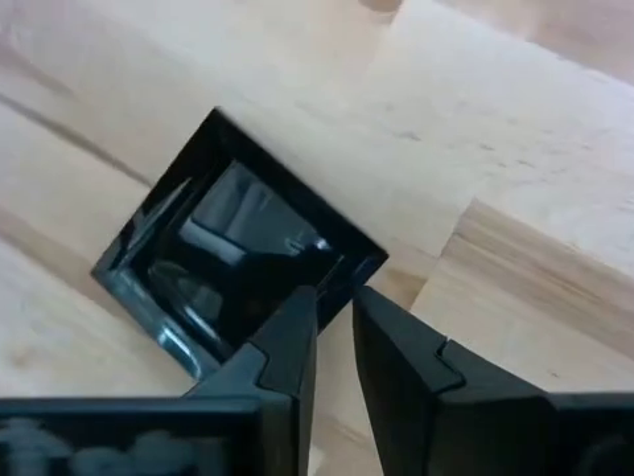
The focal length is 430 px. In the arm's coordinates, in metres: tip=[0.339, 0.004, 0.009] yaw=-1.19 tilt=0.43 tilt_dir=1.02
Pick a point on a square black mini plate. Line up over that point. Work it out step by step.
Square black mini plate: pixel (229, 251)
Where the gripper would land: (353, 298)
Error right in the picture: about -0.039 m
Error up in the picture: about 0.012 m
Picture right, in the arm's axes = (cos(yaw), sin(yaw)) = (cos(-1.19), sin(-1.19)) = (0.372, -0.928)
Picture up, in the arm's axes = (-sin(yaw), cos(yaw)) = (0.928, 0.372)
Move = error right * picture right + error up * picture up = -0.039 * (0.372, -0.928) + 0.012 * (0.928, 0.372) = (-0.003, 0.041) m
Goal = tip + move = (0.339, 0.004) + (-0.003, 0.041) = (0.336, 0.045) m
Distance to move = sqrt((-0.003)^2 + 0.041^2) = 0.041 m
Already lined up (within 0.02 m)? 0.041 >= 0.02, so no
